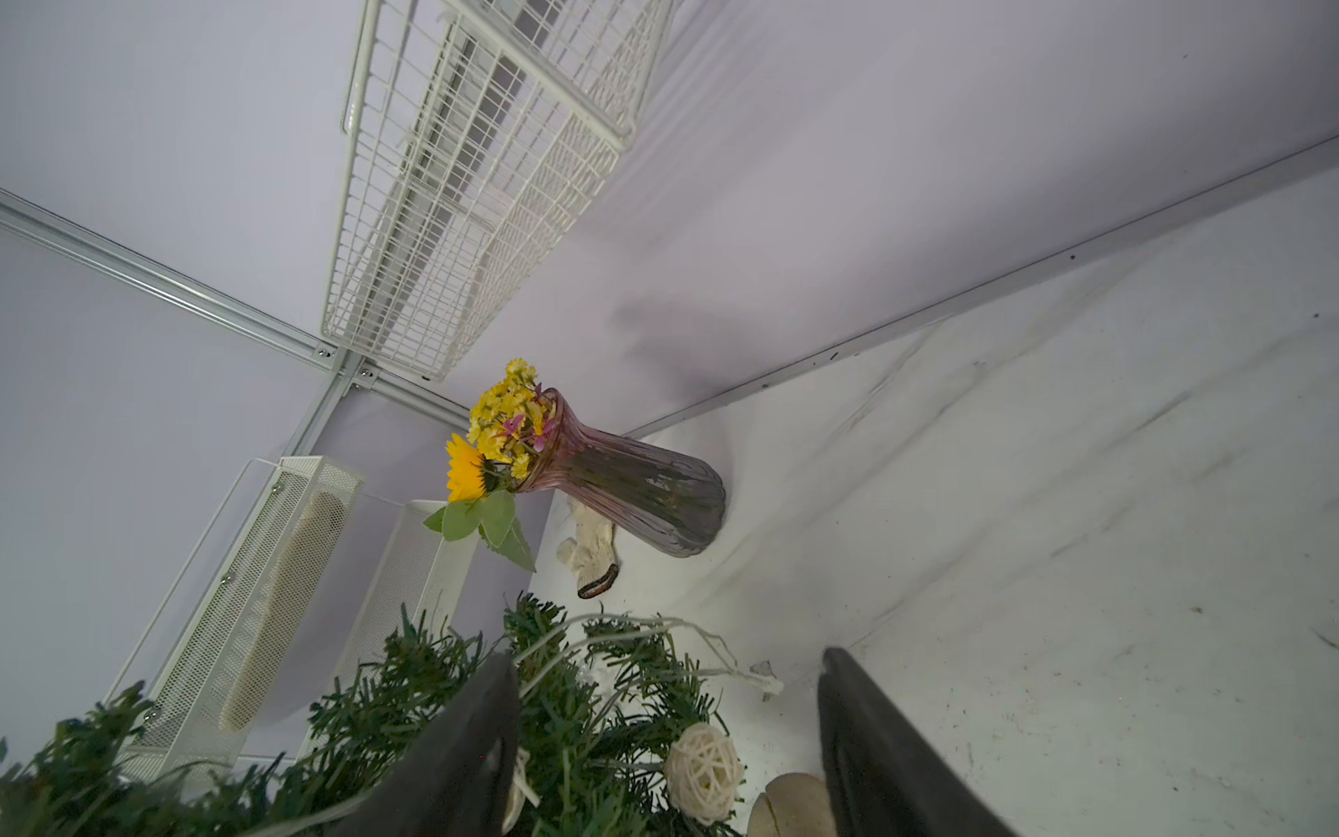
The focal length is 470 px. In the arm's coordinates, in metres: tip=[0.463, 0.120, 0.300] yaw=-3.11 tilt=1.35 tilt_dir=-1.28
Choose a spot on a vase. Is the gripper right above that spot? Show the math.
Vase: at (648, 486)
Going straight down, the gripper lands at: (1097, 809)
Gap right in the image ≈ -0.221 m
Gap up in the image ≈ 0.240 m
Image right, in the arm's axes = (cos(yaw), sin(yaw)) = (cos(-3.11), sin(-3.11)) = (-1.000, -0.032)
Image up, in the arm's axes = (-sin(yaw), cos(yaw)) = (0.032, -1.000)
Move = gap right × image right + gap up × image up = -0.221 × (-1.000, -0.032) + 0.240 × (0.032, -1.000) = (0.229, -0.233) m
Target = tip + move = (0.463, 0.120) + (0.229, -0.233) = (0.692, -0.113) m
Length of the move = √(0.229² + (-0.233)²) = 0.327 m
Lined up (within 0.02 m)? 0.327 ≥ 0.02, so no
